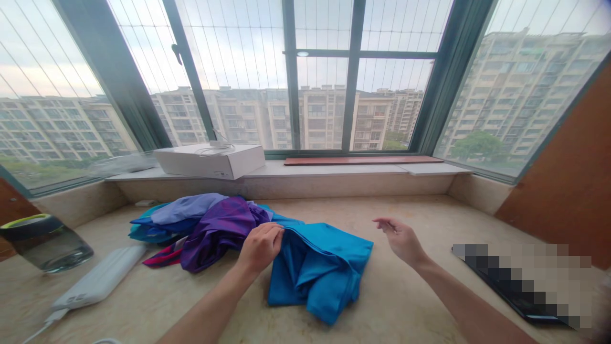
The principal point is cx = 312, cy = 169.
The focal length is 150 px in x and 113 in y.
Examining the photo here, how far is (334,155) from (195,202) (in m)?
0.69

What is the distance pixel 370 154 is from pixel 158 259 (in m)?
0.99

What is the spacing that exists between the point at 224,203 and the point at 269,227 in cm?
22.0

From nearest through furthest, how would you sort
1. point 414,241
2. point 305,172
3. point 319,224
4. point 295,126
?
point 414,241
point 319,224
point 305,172
point 295,126

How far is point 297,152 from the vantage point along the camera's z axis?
2.869 feet

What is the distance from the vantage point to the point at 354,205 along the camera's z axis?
25.80 inches

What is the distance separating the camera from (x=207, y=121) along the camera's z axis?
750 millimetres

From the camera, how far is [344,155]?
0.88m

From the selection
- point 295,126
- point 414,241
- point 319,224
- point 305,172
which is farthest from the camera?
point 295,126

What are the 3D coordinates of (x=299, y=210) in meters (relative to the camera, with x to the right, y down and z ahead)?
(-0.054, 0.225, 0.618)

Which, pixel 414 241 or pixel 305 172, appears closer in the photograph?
pixel 414 241

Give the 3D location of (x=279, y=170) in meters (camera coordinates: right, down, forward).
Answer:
(-0.151, 0.010, 0.681)

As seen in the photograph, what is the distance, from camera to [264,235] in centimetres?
33.8

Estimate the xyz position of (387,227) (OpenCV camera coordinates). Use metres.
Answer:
(0.179, 0.187, 0.365)

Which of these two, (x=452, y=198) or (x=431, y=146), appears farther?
(x=431, y=146)

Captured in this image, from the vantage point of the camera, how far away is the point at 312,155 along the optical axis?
876mm

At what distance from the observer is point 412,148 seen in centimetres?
97.7

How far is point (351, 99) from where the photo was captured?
75.6cm

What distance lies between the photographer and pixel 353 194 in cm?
73.2

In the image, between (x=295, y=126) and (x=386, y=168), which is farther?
(x=295, y=126)

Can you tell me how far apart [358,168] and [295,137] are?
1.342ft

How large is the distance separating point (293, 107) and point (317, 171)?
0.45m

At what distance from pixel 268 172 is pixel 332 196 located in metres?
0.34
